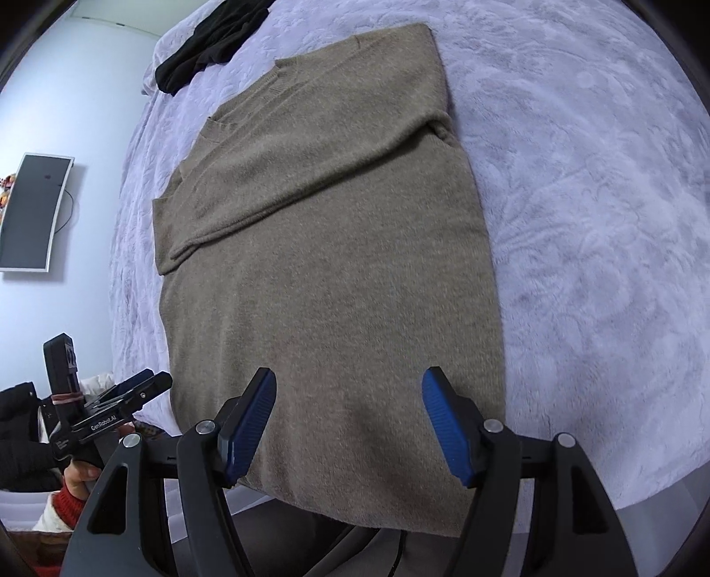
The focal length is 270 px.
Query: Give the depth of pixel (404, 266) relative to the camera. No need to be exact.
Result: Approximately 0.16 m.
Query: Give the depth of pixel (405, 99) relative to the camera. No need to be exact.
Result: Approximately 0.16 m.
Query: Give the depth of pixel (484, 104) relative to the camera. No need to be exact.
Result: Approximately 0.13 m.
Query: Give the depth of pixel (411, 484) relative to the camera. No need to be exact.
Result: Approximately 0.14 m.
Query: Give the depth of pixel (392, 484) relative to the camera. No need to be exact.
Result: Approximately 0.15 m.
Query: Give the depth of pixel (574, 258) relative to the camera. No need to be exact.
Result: Approximately 0.11 m.
